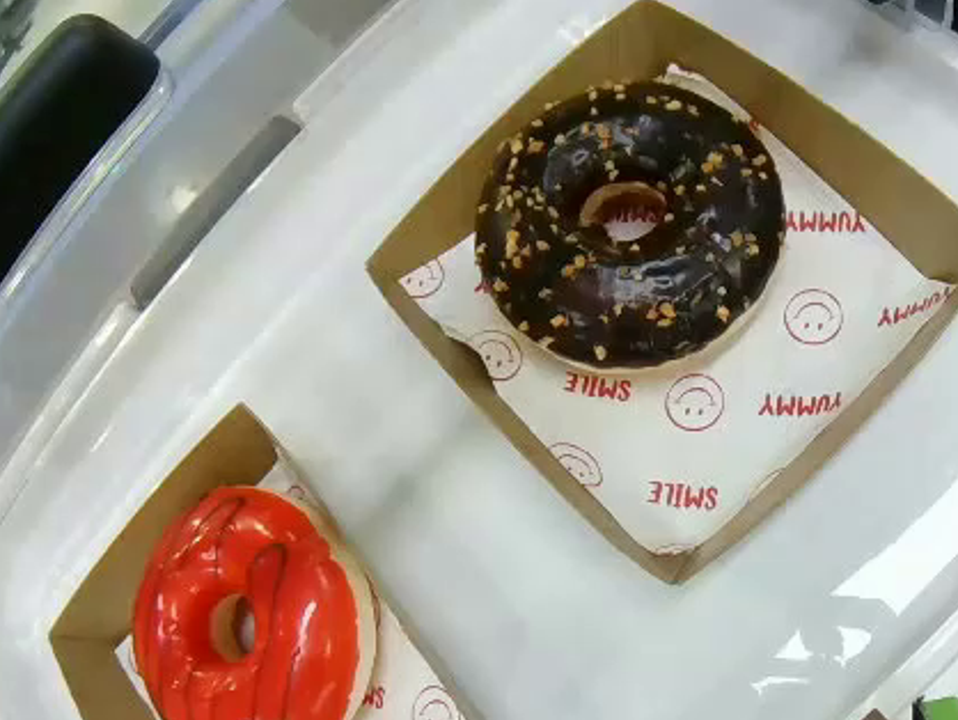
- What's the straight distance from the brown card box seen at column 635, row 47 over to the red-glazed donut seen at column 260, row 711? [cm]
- ~23.8 centimetres
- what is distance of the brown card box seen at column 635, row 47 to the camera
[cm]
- ~23.9 centimetres
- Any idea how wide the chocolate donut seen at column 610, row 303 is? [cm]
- ~8.8 centimetres
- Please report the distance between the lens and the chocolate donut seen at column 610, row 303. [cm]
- ~22.4 centimetres
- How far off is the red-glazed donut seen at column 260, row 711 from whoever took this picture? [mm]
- ~235 millimetres
